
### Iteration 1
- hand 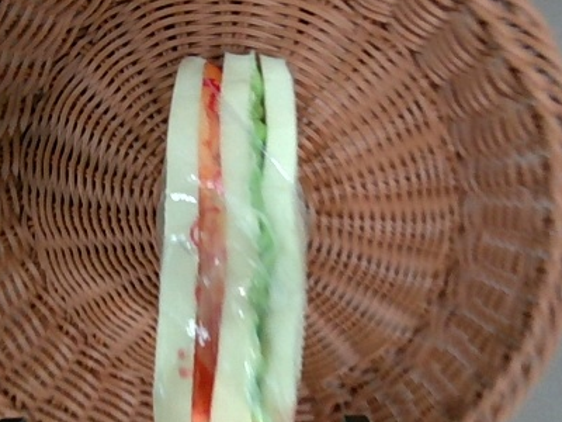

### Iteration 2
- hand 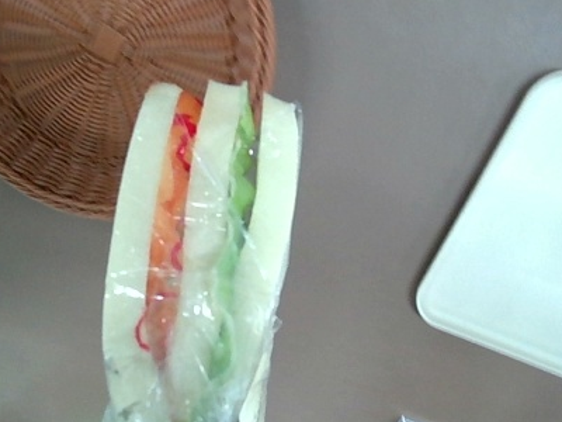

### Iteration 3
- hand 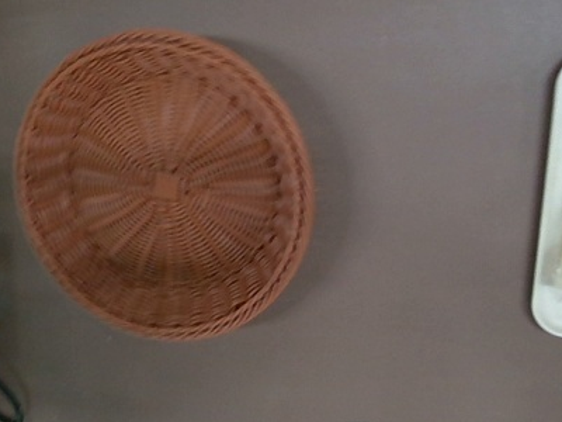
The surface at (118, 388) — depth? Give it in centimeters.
The distance between the camera and the surface at (118, 388) comes out to 62.6 cm.

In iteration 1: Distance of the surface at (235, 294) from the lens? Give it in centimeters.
As far as I can tell, the surface at (235, 294) is 18.0 cm from the camera.

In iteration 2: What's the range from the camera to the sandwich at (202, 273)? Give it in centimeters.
Seen from the camera, the sandwich at (202, 273) lies at a depth of 13.6 cm.

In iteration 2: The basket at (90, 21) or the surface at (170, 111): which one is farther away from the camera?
As for the basket at (90, 21) and the surface at (170, 111), the farther away is the basket at (90, 21).

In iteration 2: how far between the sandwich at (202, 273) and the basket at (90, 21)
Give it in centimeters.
Taking depth into account, the sandwich at (202, 273) and the basket at (90, 21) are 40.5 cm apart.

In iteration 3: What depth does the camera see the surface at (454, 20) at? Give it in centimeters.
The surface at (454, 20) lies at roughly 47.7 cm from the camera.

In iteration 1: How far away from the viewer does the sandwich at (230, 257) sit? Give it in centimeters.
The sandwich at (230, 257) sits 18.3 cm from the camera.

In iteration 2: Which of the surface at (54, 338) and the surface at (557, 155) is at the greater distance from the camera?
For the surface at (54, 338) versus the surface at (557, 155), the deeper object is the surface at (54, 338).

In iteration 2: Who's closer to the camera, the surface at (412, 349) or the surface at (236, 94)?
Out of the surface at (412, 349) and the surface at (236, 94), closest to the camera is the surface at (236, 94).

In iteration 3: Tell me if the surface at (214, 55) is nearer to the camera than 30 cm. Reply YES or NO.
NO

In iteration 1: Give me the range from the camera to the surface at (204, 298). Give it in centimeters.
The depth of the surface at (204, 298) is 18.0 cm.

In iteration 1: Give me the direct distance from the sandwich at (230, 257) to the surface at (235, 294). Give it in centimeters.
The distance separating the sandwich at (230, 257) and the surface at (235, 294) is roughly 1.2 cm.

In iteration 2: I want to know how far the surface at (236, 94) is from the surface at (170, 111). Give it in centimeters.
Measured in 3D, the distance from the surface at (236, 94) to the surface at (170, 111) is 2.0 cm.

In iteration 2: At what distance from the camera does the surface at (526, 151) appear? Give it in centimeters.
Relative to the camera, the surface at (526, 151) sits at a depth of 49.3 cm.

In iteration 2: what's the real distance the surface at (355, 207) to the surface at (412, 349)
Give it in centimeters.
The vector from the surface at (355, 207) to the surface at (412, 349) has a length of 16.9 cm.

